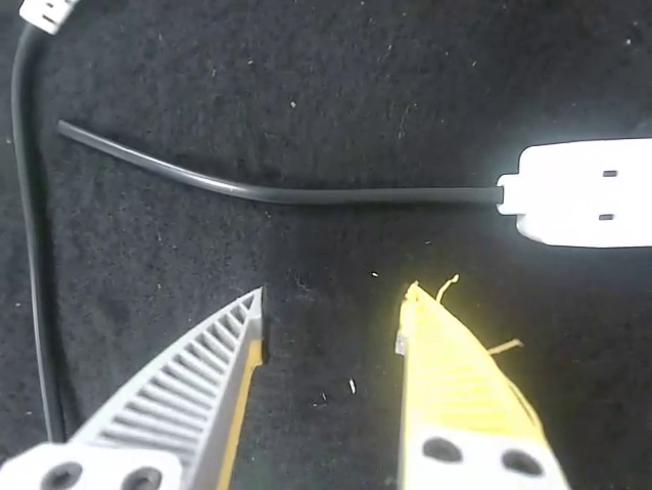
- Judge whether the spot at [402, 391] lies more than 10 centimetres away from the camera.
- yes
- Give me the range from the camera to the spot at [579, 265].
- about 15 centimetres
- From the camera, how far is the spot at [465, 353]?
- about 10 centimetres
- what depth is the spot at [297, 165] at
- about 14 centimetres
- Say the depth of the spot at [62, 55].
- about 13 centimetres
- How far away does the spot at [117, 272] sit from the point where this was shot?
- about 14 centimetres
- what's the real distance the spot at [62, 55] to the spot at [402, 391]
- about 15 centimetres
